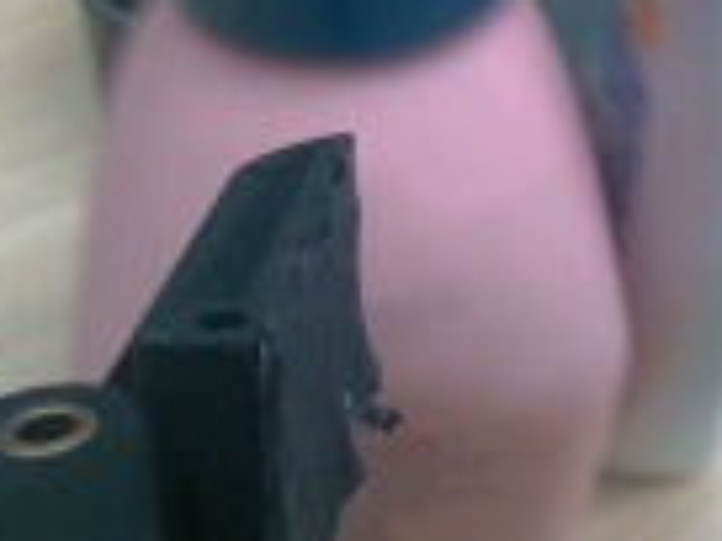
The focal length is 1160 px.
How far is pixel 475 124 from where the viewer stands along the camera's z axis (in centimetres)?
11.5

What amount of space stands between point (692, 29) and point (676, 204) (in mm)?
23

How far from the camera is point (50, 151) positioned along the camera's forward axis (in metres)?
0.259

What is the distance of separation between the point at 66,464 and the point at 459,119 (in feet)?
0.191

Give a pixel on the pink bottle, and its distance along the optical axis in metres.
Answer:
(395, 198), 0.113 metres

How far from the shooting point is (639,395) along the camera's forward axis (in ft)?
0.596

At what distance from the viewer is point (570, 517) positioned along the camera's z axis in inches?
6.82

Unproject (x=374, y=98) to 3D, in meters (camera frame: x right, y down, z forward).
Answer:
(0.002, -0.016, 0.109)

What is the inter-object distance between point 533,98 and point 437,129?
20 mm

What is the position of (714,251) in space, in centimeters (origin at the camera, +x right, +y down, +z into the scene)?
(4.6, -0.2, 14.6)

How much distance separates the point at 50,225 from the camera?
0.808 ft

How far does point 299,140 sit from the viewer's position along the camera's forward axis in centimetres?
10.9

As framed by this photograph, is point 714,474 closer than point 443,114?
No

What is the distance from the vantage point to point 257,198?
0.300ft

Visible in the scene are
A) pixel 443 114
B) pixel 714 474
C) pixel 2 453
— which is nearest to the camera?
pixel 2 453

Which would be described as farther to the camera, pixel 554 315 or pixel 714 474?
pixel 714 474

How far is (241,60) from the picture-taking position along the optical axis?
0.356 ft
